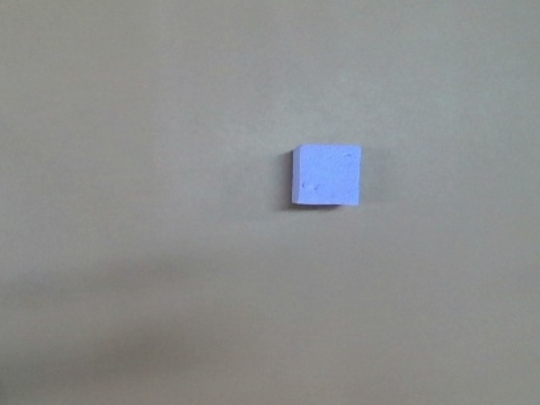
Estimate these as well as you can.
The span of the purple cube from edge to edge is 0.067 meters.
